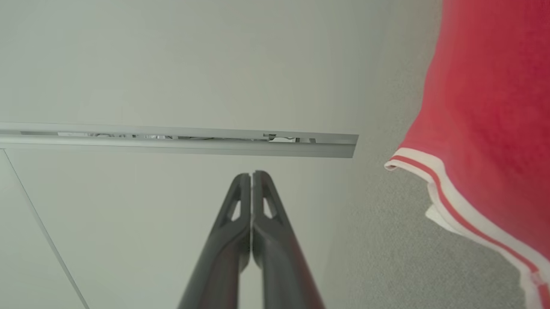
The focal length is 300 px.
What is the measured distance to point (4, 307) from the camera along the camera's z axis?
3.669ft

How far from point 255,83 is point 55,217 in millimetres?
827

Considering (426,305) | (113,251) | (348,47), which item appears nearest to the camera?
(426,305)

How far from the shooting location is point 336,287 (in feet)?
1.607

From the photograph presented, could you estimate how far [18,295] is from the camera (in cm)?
108.8

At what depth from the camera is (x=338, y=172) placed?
0.846 meters

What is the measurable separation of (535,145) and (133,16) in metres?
0.701

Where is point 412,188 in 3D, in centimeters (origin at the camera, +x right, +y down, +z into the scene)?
(12.3, 3.1, 27.9)

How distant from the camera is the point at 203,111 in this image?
2.422 ft

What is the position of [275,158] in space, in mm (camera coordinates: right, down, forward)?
(-2, 10, 817)

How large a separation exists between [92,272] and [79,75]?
798 millimetres

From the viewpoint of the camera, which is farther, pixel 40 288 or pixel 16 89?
pixel 40 288

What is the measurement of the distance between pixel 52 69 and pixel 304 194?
0.734 m

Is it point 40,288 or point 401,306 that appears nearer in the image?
point 401,306

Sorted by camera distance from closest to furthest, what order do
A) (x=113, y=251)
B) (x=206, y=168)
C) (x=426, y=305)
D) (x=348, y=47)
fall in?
(x=426, y=305)
(x=348, y=47)
(x=206, y=168)
(x=113, y=251)

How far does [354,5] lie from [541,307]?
631mm

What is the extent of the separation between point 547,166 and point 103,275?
4.373 ft

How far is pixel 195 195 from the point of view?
88.3 centimetres

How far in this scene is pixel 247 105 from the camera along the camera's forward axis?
733mm

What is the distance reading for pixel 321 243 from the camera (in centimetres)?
99.4

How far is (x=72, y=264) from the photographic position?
1.056m

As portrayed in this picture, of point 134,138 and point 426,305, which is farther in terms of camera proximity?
point 134,138

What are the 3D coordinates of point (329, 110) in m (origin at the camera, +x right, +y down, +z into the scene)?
(0.132, -0.110, 0.748)
